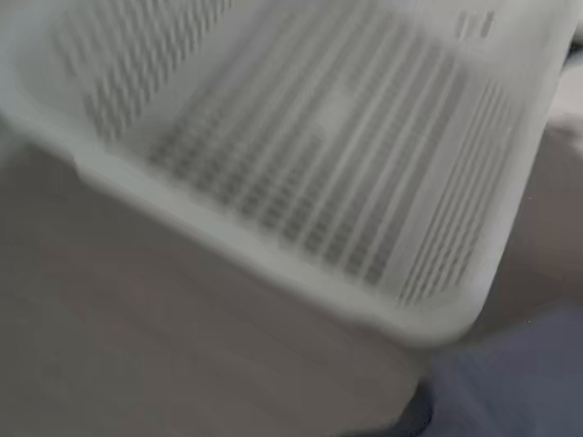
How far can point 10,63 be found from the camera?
30.6 centimetres

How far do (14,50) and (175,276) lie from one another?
0.472ft

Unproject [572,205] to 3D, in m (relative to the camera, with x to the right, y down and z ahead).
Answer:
(0.275, -0.016, 0.497)

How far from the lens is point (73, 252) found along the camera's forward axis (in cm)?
38.8

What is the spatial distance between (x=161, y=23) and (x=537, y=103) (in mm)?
254

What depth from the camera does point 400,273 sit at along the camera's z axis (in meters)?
0.407

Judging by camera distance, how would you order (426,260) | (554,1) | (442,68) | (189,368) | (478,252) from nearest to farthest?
(478,252), (189,368), (426,260), (554,1), (442,68)

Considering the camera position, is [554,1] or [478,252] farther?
[554,1]

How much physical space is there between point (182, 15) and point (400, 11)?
217mm

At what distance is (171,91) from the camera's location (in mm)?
428

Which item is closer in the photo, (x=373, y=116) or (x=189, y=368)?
(x=189, y=368)

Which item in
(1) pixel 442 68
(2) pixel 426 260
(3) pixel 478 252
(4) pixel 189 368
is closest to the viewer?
(3) pixel 478 252

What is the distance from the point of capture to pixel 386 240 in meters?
0.420

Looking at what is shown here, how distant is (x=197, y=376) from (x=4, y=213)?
147 mm

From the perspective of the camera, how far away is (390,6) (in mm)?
538

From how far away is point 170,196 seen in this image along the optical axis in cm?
29.7

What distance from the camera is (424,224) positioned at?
0.431 metres

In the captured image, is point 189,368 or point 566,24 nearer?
point 189,368

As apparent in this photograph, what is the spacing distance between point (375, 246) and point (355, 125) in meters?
0.103

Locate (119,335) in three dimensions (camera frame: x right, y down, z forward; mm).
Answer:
(-99, 69, 367)

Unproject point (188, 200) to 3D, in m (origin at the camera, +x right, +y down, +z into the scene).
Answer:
(-0.046, -0.007, 0.297)

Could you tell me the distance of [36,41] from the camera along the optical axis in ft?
1.042

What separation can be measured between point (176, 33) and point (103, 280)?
16.2 centimetres
